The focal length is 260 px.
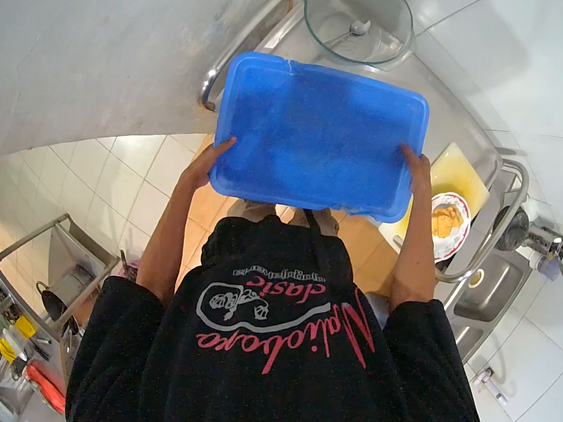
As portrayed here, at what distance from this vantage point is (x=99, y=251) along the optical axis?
4.435ft

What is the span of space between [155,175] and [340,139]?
1100 millimetres

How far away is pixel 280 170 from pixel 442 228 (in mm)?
457

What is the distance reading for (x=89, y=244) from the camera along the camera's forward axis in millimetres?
1324

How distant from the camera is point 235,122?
0.544m

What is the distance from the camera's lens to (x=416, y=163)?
1.629 feet

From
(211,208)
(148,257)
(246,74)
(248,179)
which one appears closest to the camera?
(148,257)

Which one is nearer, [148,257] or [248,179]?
[148,257]

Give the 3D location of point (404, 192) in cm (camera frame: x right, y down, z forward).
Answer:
(29.4, -4.2, 58.1)

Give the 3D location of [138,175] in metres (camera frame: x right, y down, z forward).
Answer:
(-0.810, -0.185, 1.302)

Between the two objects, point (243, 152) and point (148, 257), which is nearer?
point (148, 257)

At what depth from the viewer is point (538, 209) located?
703mm

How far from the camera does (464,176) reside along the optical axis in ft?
2.004

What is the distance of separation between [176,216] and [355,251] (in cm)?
110.4

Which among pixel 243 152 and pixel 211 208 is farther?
pixel 211 208

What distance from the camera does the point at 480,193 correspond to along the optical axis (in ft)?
2.034

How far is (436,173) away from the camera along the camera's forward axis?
0.617 metres

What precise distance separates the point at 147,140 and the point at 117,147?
0.712ft

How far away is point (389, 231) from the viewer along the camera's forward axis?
0.655 metres

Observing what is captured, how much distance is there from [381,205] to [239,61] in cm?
47.3

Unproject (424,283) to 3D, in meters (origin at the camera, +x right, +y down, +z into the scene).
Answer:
(0.228, 0.121, 0.368)

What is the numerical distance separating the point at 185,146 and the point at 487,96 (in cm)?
130.4

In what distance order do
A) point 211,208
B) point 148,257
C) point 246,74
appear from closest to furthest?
point 148,257, point 246,74, point 211,208
